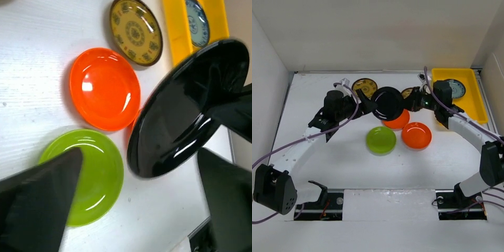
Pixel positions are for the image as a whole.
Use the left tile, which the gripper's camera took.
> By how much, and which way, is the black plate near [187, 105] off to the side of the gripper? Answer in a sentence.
Measured left/right from the fingertips, the black plate near [187, 105] sits 4.9 cm to the right.
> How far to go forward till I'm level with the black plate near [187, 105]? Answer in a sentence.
For the fingertips to be even with the black plate near [187, 105], the arm must advance 7.2 cm.
